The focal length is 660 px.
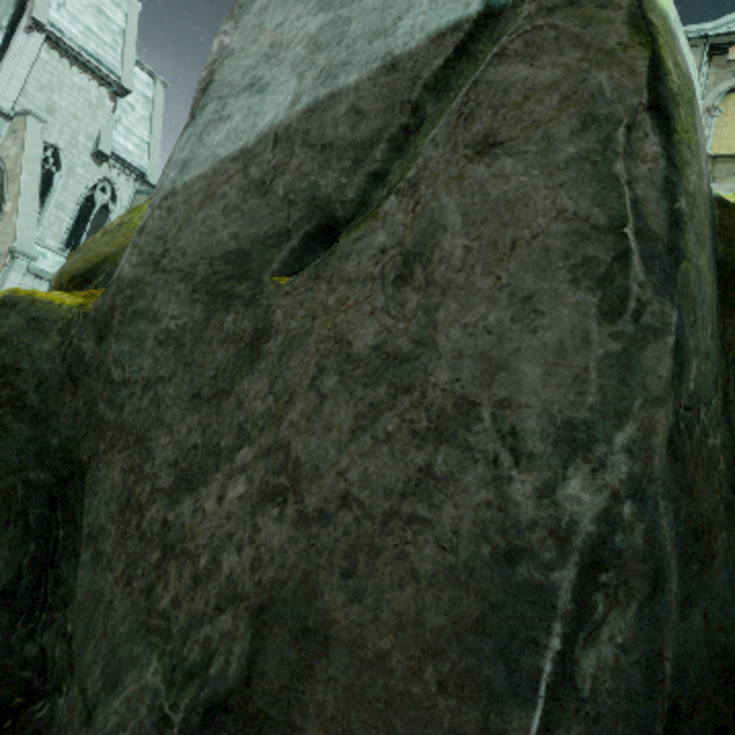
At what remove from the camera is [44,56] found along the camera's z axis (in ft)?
86.0

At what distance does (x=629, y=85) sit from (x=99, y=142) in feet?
104

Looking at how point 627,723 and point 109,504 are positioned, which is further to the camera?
point 109,504

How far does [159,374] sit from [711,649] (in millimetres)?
1749

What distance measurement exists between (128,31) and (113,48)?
1.66 m

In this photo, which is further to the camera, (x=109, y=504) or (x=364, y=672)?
(x=109, y=504)

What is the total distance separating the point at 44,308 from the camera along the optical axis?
258cm

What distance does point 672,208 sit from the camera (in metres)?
1.80

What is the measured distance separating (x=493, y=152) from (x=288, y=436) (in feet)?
3.43

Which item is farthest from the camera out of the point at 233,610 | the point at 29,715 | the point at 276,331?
the point at 29,715

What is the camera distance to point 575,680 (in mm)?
1512

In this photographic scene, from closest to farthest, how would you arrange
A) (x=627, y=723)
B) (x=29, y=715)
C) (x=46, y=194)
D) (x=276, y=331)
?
(x=627, y=723) → (x=276, y=331) → (x=29, y=715) → (x=46, y=194)

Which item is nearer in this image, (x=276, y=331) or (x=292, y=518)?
(x=292, y=518)

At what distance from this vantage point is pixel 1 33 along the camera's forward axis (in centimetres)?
2702

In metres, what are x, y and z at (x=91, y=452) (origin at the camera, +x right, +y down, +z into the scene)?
(-1.00, 0.30, 2.33)

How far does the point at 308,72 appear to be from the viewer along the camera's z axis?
2567mm

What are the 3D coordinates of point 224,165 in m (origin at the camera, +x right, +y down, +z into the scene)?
(-0.59, -0.84, 2.60)

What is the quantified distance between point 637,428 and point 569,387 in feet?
0.55

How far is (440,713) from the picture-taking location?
1.56m

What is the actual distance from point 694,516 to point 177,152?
235 cm

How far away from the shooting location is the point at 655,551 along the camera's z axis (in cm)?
157

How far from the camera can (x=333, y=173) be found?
2342mm

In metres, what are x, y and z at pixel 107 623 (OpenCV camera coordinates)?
(-0.77, 0.74, 1.98)
